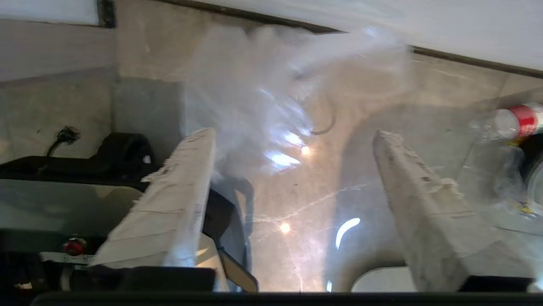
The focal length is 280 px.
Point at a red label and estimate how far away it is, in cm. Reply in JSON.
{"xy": [524, 114], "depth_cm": 56.2}
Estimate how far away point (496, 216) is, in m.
0.688
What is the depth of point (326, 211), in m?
0.689
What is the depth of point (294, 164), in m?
0.641
